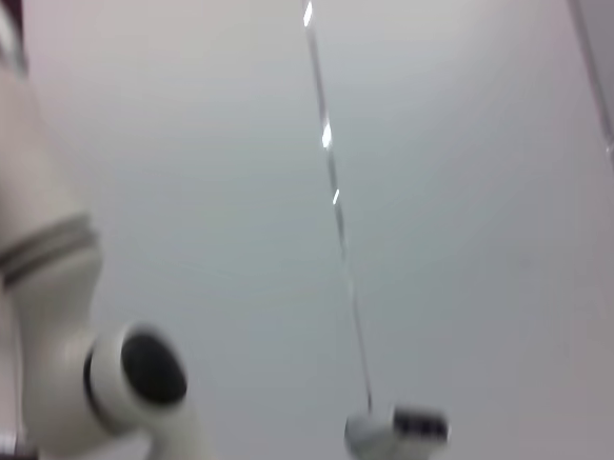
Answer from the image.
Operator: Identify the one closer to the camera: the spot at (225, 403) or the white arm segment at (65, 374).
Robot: The white arm segment at (65, 374) sits closer.
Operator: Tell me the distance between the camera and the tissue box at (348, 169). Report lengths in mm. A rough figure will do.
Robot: This image doesn't seem to have a tissue box in it.
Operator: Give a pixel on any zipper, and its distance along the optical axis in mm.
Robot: I can't tell, because I don't see any zipper.
